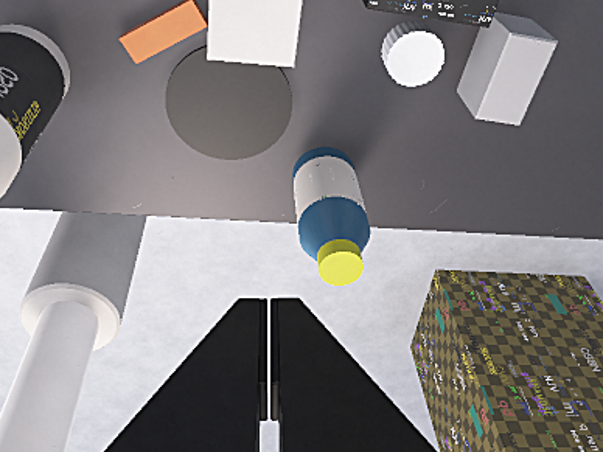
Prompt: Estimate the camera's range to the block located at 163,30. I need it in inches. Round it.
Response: Depth: 15 in.

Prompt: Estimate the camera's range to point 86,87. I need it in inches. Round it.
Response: Depth: 17 in.

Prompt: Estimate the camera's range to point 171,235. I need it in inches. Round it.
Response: Depth: 60 in.

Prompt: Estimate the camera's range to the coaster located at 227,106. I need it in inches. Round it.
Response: Depth: 17 in.

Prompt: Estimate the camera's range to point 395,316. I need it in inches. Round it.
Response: Depth: 69 in.

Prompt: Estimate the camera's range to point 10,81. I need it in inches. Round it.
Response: Depth: 13 in.

